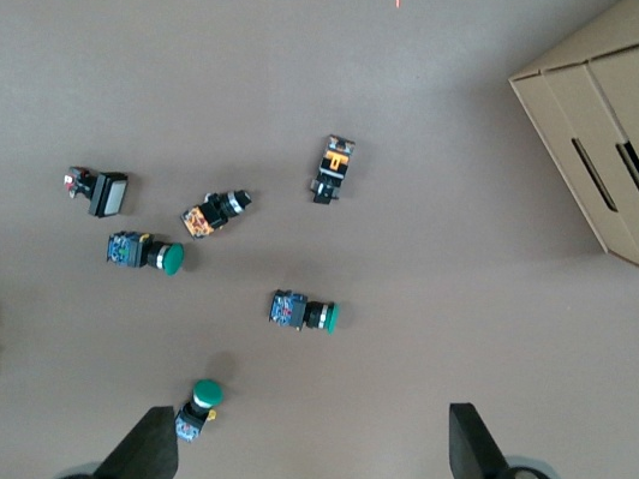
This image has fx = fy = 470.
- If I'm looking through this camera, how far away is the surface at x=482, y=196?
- 536 millimetres
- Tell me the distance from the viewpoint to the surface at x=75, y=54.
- 522 millimetres
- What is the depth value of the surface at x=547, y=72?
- 408 millimetres
